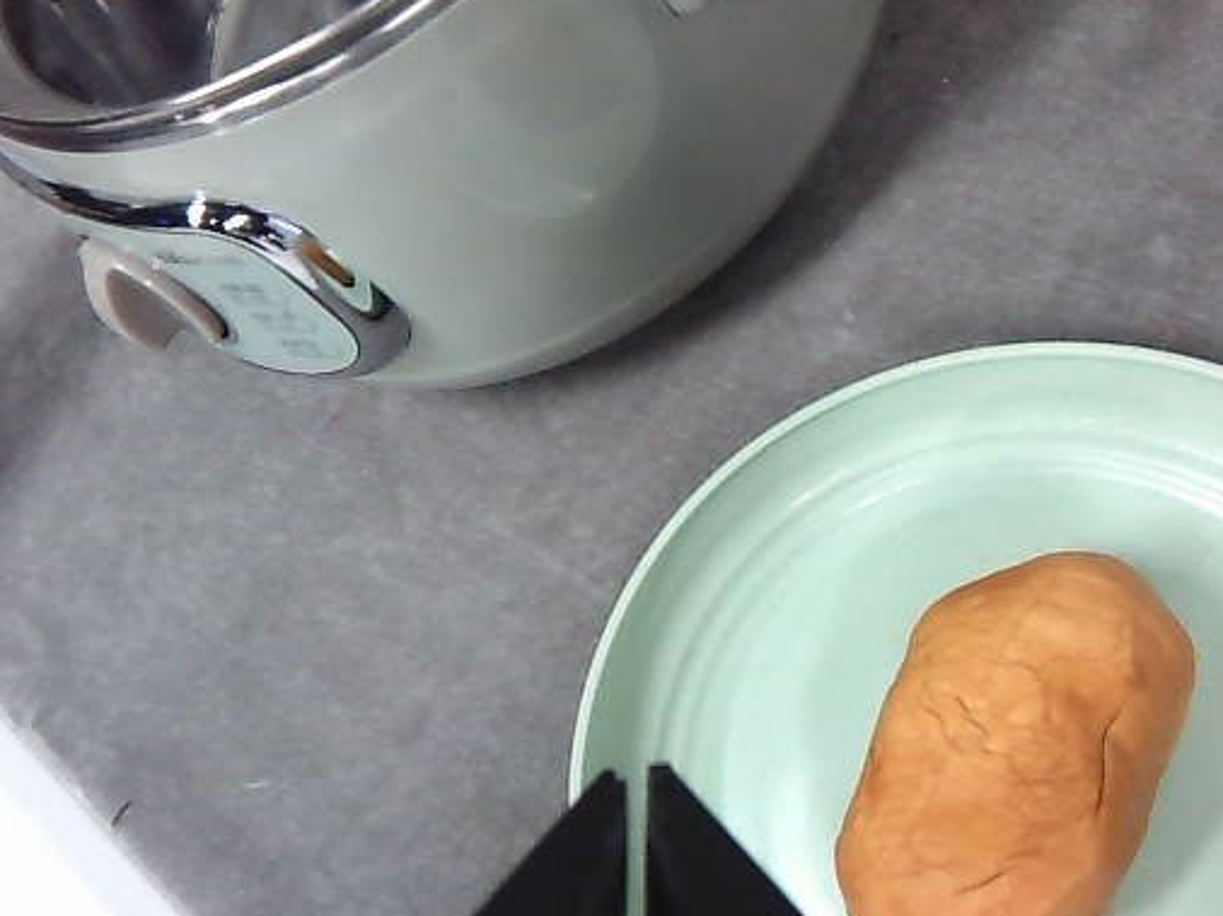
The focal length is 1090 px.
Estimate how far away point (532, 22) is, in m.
0.213
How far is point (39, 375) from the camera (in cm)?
42.7
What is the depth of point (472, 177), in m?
0.236
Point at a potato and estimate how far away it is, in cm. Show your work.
Location: (1033, 714)
Endpoints: (876, 725), (1148, 818)
Size in the image = √((1148 - 876)² + (818 - 725)²) = 287 px
Real size ≈ 5.2 cm
Distance from the camera = focal length · real size / size in the image = 1090 · 5.2 / 287 = 19.7 cm
